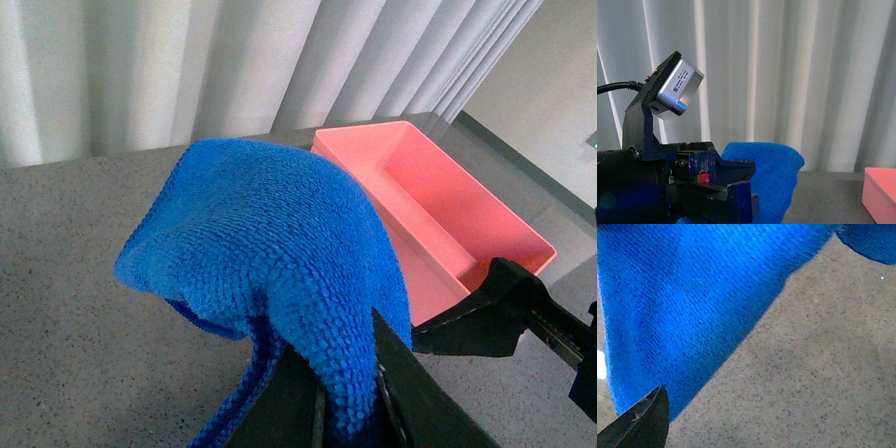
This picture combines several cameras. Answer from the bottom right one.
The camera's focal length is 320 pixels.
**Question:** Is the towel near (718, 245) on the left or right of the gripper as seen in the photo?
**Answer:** left

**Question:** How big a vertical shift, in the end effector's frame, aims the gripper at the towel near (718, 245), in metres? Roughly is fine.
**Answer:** up: 0.04 metres

